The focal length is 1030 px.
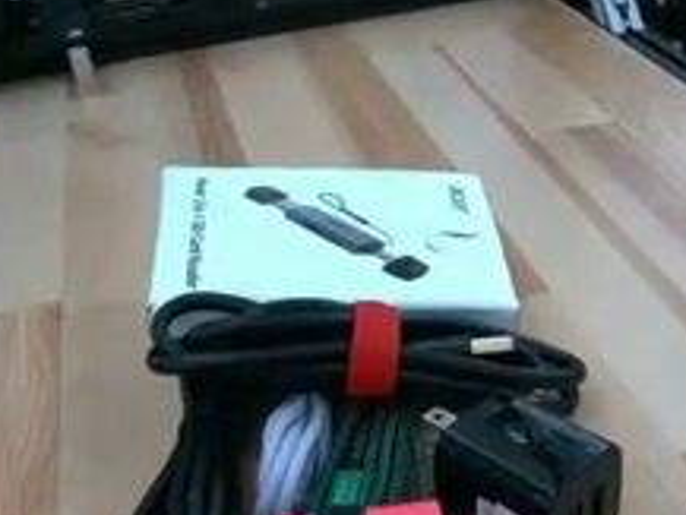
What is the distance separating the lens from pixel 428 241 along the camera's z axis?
1.168 feet

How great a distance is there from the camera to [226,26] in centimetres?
67.5

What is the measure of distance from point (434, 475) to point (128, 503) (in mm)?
95

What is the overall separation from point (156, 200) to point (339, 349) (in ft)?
0.704

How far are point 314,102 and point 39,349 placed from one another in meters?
0.238

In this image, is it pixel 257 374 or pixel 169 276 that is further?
pixel 169 276

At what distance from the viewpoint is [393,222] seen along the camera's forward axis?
0.364 m

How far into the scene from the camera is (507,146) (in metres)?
0.489

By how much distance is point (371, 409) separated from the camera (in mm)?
293

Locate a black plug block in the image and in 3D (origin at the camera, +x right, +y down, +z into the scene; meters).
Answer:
[526,484], at (0.044, 0.055, 0.242)

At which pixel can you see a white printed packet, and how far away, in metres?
[333, 248], 0.347 metres

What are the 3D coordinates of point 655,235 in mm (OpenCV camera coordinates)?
(124, -9, 400)

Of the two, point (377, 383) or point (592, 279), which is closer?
point (377, 383)

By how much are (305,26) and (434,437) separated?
0.461 metres

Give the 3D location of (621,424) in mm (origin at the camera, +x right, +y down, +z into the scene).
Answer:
(85, 51, 302)

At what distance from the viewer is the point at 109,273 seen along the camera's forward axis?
428mm

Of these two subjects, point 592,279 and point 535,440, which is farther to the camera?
point 592,279

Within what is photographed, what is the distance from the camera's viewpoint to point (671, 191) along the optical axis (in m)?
0.430

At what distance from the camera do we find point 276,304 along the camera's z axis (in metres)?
0.308

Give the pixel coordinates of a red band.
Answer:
(377, 349)
